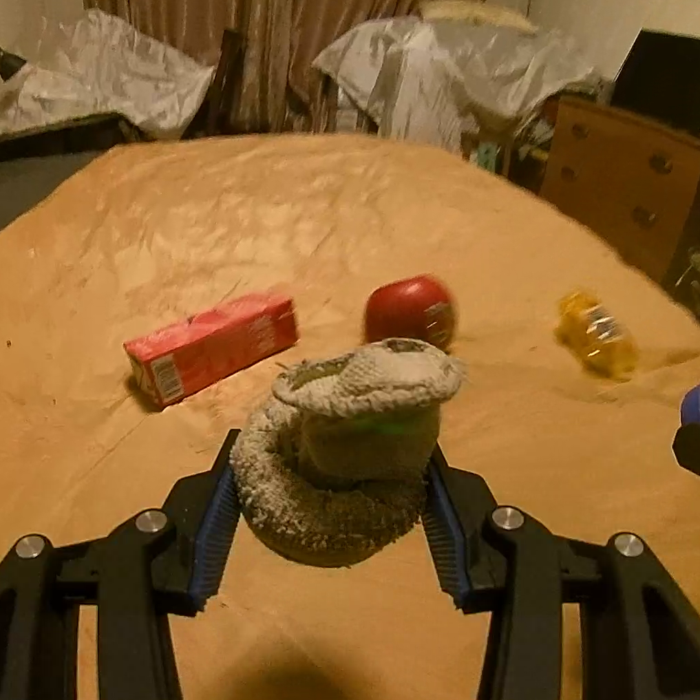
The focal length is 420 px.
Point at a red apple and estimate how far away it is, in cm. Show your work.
Pixel: (414, 311)
Endpoints: (365, 304), (456, 315)
Apparent span = √((456 − 365)² + (315 − 304)²) = 92 px
Physical span ≈ 7.0 cm
Depth = focal length × physical span ÷ apparent span = 420 × 7.0 ÷ 92 = 32.0 cm
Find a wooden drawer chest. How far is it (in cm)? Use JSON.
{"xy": [623, 180], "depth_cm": 109.9}
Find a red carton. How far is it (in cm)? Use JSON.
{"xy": [210, 345], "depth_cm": 28.8}
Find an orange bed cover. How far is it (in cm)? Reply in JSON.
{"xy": [52, 435], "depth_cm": 24.2}
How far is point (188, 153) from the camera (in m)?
0.951
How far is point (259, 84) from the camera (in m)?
1.952
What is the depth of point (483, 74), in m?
1.534
